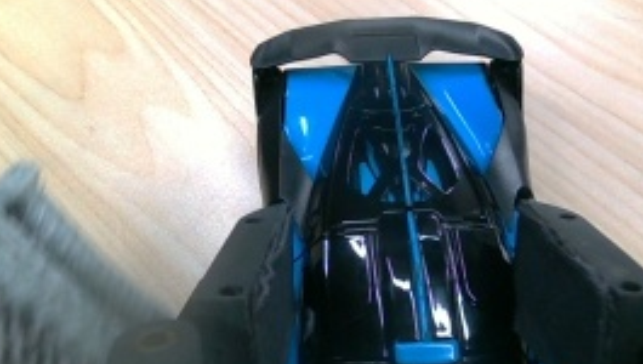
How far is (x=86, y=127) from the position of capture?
0.170 meters

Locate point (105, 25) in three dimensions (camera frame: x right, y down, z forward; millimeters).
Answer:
(-76, -55, 197)

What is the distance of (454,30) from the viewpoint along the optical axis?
0.410ft

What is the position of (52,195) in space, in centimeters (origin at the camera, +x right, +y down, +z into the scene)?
(-7.7, 0.4, 15.7)

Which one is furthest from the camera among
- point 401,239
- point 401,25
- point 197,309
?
point 401,25

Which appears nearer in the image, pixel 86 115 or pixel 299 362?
pixel 299 362

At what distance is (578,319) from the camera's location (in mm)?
68

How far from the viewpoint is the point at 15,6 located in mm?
206

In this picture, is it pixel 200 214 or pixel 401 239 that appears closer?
pixel 401 239

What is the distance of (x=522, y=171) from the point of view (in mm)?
103

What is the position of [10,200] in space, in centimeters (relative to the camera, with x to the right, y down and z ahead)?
(-8.9, 0.5, 15.7)

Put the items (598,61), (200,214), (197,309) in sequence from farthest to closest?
(598,61), (200,214), (197,309)

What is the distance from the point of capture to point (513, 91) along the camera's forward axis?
4.61 inches

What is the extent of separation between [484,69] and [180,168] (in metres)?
0.090

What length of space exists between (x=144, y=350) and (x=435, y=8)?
0.166 m

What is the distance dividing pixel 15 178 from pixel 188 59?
6.5 centimetres

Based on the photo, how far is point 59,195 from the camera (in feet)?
0.514

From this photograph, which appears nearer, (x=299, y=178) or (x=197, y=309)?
(x=197, y=309)

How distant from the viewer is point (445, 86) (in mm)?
119

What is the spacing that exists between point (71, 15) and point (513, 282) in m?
0.184

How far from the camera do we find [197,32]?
19.2cm

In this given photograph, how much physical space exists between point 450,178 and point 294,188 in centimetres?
3.0

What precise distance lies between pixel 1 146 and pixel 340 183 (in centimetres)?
12.2
